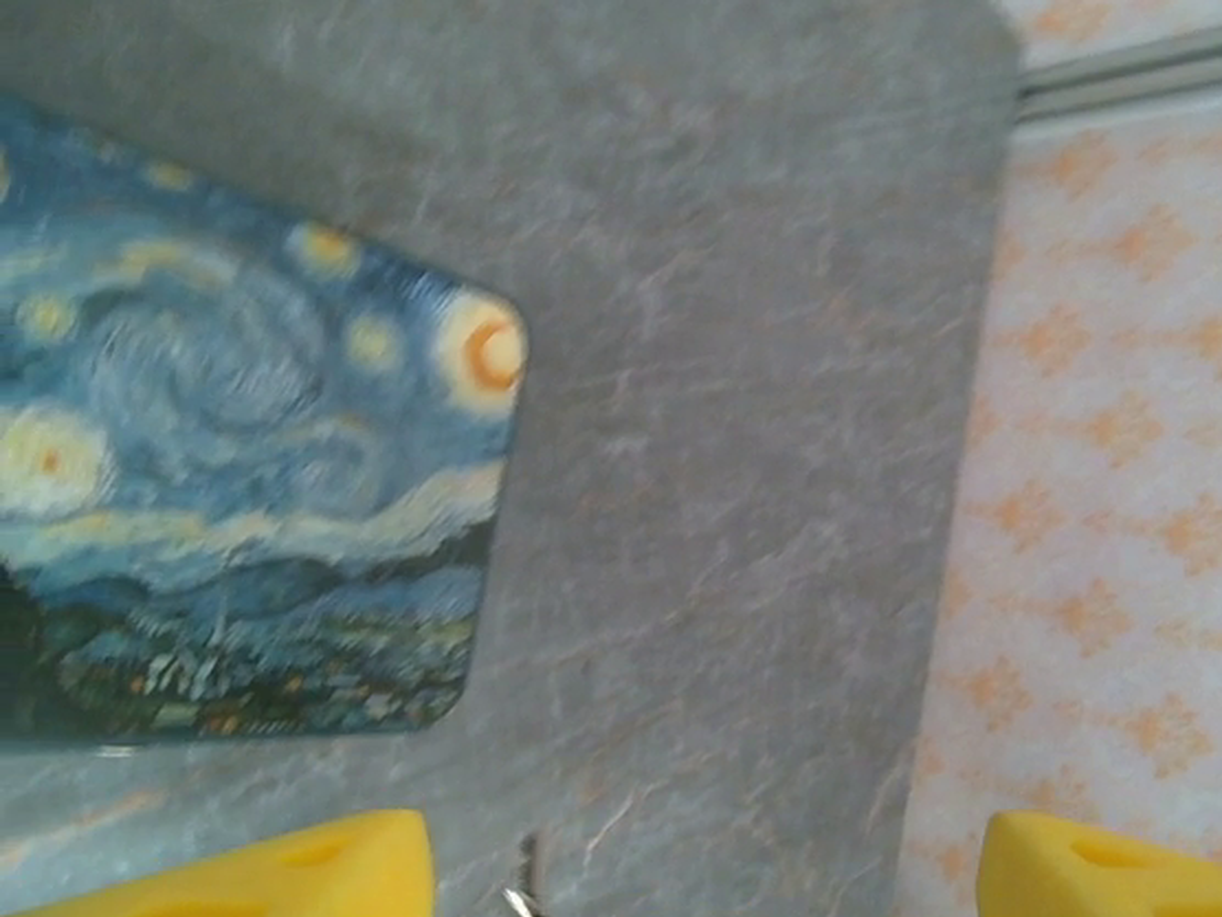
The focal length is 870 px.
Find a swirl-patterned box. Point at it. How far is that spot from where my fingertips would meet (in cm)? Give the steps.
Where the fingertips would meet: at (703, 850), depth ≈ 9.4 cm
Swirl-patterned box: at (256, 407), depth ≈ 20.3 cm
Ahead = object depth - fingertip depth = 20.3 - 9.4 = 10.9 cm
Right of the fingertips ≈ -10.4 cm
Down from the fingertips ≈ -6.4 cm
Straight-line distance = √(ahead² + right² + down²) = √(10.9² + (-10.4)² + (-6.4)²) = 16.4 cm
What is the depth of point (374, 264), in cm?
22.0
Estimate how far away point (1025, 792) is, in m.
0.66
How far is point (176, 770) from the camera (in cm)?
27.0
